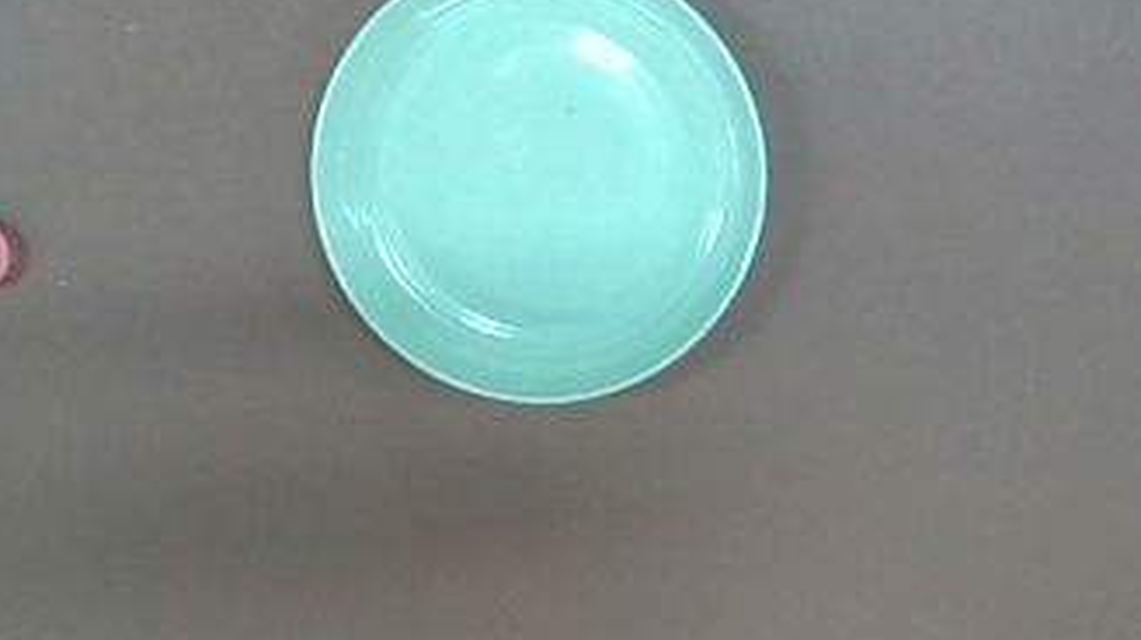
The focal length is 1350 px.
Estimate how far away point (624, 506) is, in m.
0.64
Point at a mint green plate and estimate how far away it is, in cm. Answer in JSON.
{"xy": [537, 172], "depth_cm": 60.6}
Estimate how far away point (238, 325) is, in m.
0.63
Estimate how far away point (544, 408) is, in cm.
62.8
